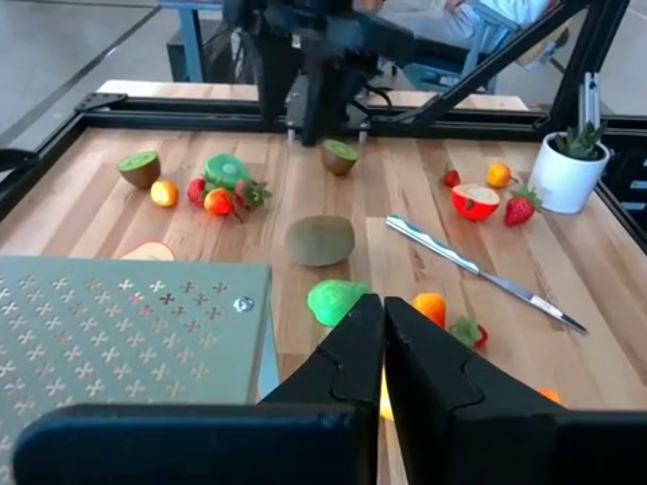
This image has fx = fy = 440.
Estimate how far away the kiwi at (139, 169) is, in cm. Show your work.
Actual span: about 4.2 cm
Endpoints: (137, 154), (142, 187)
Apparent span = sqrt((142 - 137)^2 + (187 - 154)^2) = 33 px
Depth = focal length * actual span / apparent span = 440 * 4.2 / 33 = 56.0 cm
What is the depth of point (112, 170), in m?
0.569
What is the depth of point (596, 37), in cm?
57.9
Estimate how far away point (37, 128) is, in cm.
246.6
